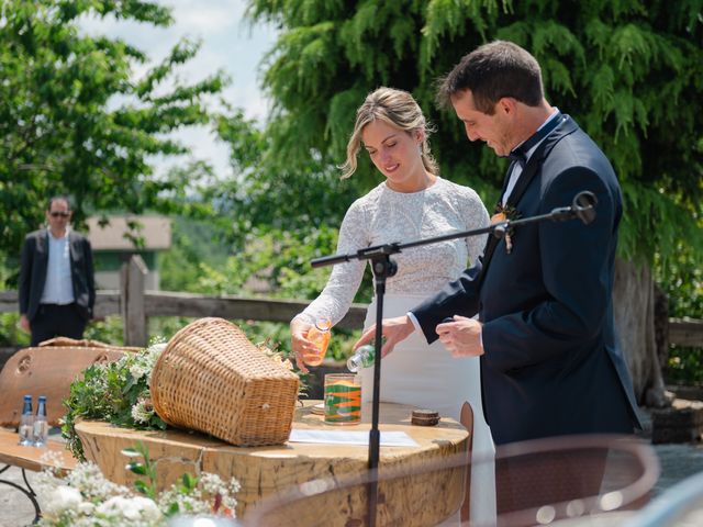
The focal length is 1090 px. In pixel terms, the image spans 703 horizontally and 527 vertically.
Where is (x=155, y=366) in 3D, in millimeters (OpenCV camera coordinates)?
(-572, 300, 3186)

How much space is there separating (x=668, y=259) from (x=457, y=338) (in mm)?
5445

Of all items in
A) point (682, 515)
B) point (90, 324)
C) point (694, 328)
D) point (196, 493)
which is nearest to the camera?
point (682, 515)

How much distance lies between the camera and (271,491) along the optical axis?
114 inches

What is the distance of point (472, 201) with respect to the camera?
426 centimetres

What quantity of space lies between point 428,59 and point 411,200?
11.3ft

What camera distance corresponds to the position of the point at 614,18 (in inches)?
296

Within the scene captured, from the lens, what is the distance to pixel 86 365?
215 inches

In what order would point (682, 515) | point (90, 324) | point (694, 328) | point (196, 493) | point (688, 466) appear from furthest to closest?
point (90, 324) > point (694, 328) > point (688, 466) > point (196, 493) > point (682, 515)

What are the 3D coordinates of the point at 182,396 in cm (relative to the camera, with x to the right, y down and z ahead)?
(-48, 38, 313)

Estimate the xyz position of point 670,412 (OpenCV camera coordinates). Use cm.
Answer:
(251, 117, 859)

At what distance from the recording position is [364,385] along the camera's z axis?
414 centimetres

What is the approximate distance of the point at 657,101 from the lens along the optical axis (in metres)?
7.60

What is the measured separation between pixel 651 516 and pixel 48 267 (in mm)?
8587

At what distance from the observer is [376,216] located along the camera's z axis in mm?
4223

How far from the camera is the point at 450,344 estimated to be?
302 centimetres

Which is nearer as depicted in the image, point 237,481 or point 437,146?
point 237,481

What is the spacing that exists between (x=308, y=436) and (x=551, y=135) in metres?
1.14

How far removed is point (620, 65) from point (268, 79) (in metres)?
2.75

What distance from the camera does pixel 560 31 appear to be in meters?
7.39

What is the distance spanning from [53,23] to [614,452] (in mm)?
12506

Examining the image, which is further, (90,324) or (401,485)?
(90,324)

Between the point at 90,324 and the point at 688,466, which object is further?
the point at 90,324
